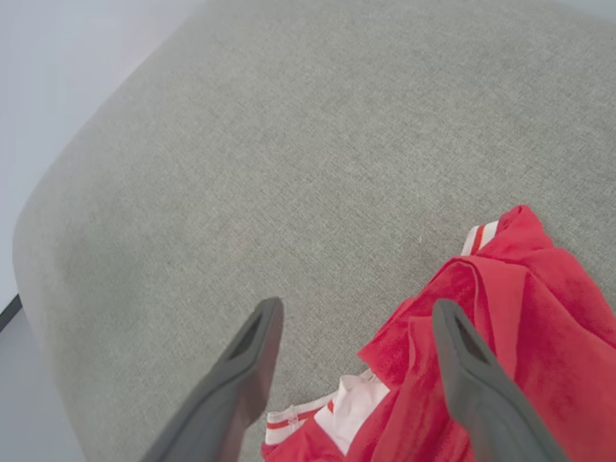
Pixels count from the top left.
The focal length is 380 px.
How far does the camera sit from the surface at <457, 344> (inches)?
3.3 inches
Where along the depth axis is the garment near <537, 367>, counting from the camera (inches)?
5.0 inches
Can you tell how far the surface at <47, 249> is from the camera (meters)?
0.380 meters
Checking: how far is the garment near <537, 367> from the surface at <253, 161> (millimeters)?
236 millimeters
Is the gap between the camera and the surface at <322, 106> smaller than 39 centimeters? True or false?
True
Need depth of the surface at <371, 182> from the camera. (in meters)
0.249 meters
